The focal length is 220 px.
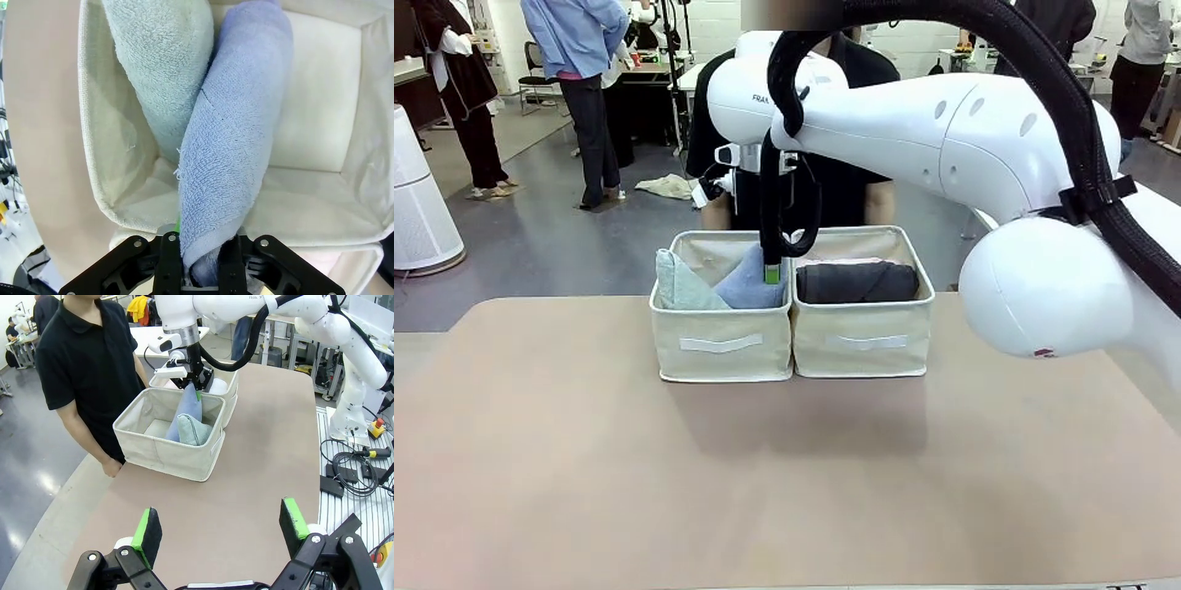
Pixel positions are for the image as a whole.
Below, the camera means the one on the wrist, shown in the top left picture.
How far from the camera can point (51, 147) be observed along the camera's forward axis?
33.0 centimetres

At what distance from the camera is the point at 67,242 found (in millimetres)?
419

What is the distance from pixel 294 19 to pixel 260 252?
24.7 cm

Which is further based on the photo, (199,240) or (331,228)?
(331,228)

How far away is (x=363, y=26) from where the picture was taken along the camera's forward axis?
183 millimetres

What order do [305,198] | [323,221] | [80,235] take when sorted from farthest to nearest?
[80,235], [305,198], [323,221]

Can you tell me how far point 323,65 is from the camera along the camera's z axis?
22.4cm

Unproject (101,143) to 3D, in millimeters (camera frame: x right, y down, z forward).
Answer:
(-79, -7, 168)

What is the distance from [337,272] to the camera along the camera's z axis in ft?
0.786

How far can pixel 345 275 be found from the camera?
8.62 inches

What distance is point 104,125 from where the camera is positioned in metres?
0.170

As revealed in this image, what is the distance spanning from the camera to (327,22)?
204mm

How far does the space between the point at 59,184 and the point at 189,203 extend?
14.33 inches

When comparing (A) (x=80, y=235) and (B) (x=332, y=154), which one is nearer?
(B) (x=332, y=154)

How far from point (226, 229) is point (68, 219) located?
0.415 m

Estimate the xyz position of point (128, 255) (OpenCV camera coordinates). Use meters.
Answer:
(-0.032, 0.047, 0.091)

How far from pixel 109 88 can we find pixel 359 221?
0.264 meters
